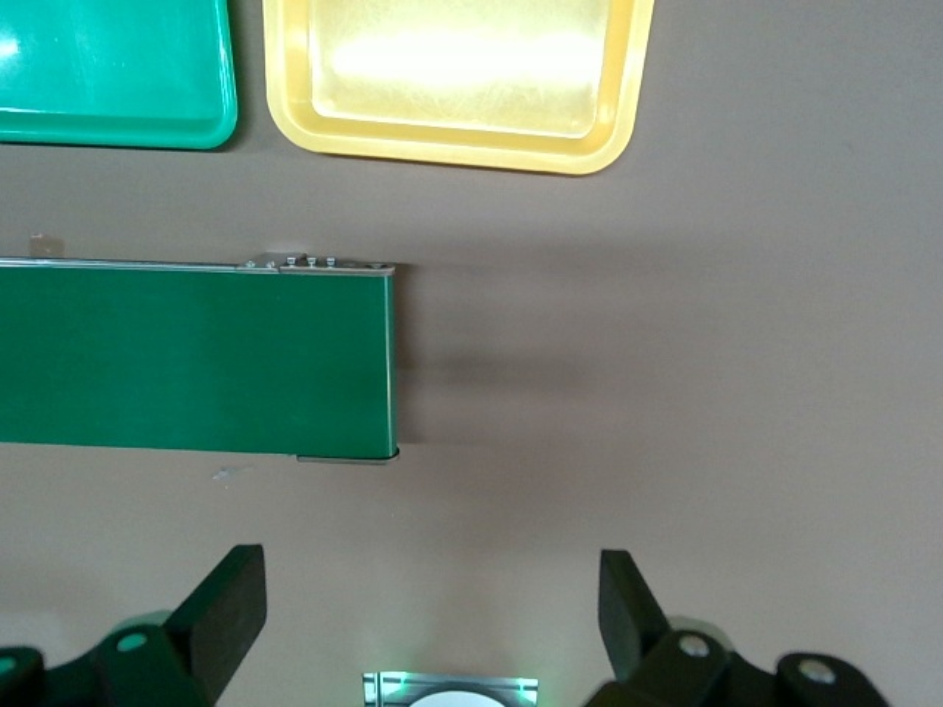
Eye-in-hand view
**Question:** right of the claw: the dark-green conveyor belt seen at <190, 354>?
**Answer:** no

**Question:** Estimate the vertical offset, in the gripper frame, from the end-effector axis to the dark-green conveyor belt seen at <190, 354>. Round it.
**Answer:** up by 3 centimetres

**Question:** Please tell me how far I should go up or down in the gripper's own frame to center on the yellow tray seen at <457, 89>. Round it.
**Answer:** up by 23 centimetres

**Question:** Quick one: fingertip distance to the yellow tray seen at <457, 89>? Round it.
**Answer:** about 37 centimetres

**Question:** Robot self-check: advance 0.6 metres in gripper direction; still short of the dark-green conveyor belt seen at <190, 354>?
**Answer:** no

